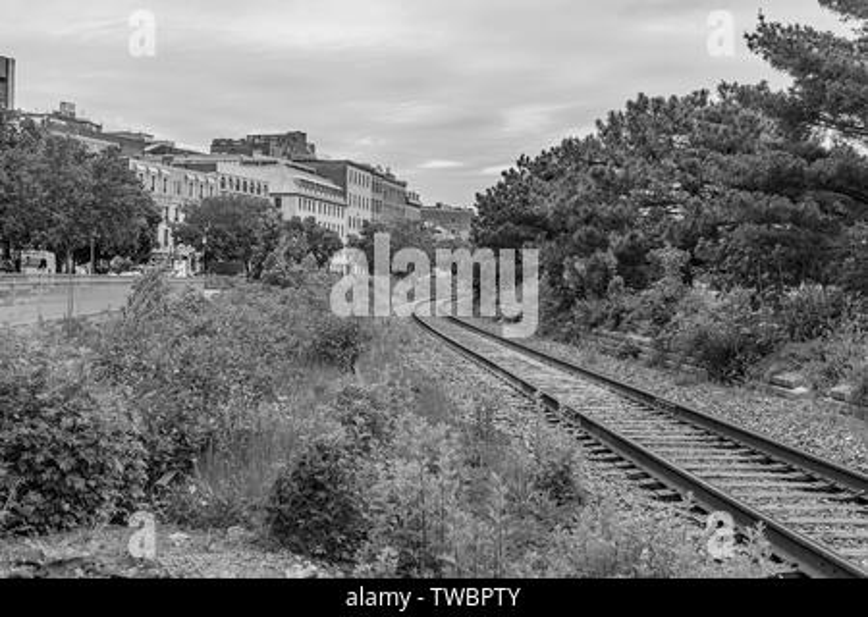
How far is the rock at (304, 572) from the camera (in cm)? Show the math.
Endpoints: (285, 571), (318, 571)
Actual span ~ 20.5 cm
Apparent span = 318 - 285 = 33 px
Focal length ~ 1010 px
Distance from the camera = focal length * actual span / apparent span = 1010 * 20.5 / 33 = 627.4 cm
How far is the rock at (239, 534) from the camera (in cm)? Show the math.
Endpoints: (226, 531), (251, 536)
Actual span ~ 18.2 cm
Apparent span = sqrt((251 - 226)**2 + (536 - 531)**2) = 25 px
Distance from the camera = focal length * actual span / apparent span = 1010 * 18.2 / 25 = 735.3 cm
